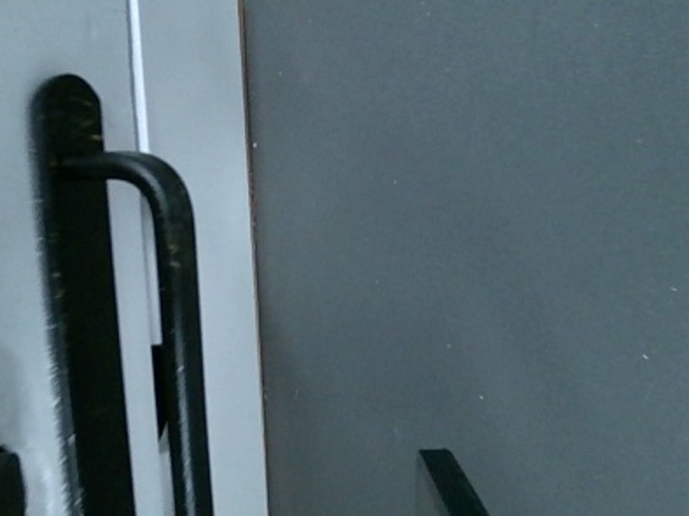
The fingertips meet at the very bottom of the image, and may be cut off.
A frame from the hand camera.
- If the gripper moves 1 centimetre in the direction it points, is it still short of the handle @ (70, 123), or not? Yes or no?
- yes
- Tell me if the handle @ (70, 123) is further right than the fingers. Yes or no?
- no
